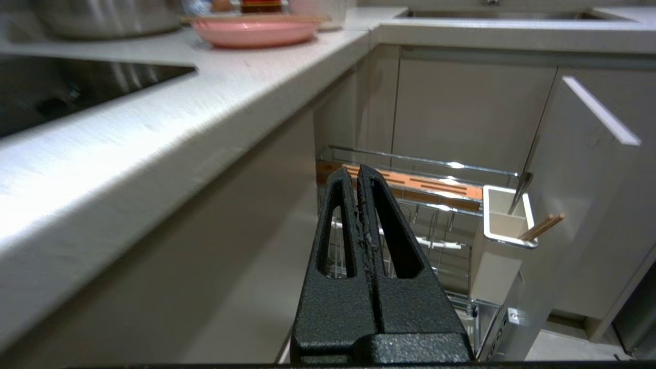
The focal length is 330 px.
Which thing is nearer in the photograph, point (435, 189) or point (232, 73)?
point (232, 73)

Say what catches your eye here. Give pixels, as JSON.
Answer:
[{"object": "cutlery box", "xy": [505, 233]}]

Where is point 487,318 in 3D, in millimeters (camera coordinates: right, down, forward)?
(345, 280, 707)

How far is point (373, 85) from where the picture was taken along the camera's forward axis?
792 mm

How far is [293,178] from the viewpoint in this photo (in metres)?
0.472

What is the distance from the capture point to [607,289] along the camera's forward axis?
0.869 m

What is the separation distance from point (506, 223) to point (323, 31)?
1.559 feet

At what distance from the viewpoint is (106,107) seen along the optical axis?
26.9 cm

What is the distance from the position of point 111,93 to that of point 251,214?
0.582 ft

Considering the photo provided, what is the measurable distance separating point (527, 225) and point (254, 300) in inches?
18.02

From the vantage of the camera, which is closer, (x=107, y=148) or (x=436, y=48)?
(x=107, y=148)

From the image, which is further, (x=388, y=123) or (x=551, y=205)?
(x=388, y=123)

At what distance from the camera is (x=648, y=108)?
638mm

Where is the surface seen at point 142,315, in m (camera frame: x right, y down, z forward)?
(-0.139, 0.096, 0.250)

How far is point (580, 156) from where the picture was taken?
1.550 feet

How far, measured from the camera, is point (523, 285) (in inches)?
24.07

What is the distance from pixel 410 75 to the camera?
2.493 feet

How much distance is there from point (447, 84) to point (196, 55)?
1.778 ft
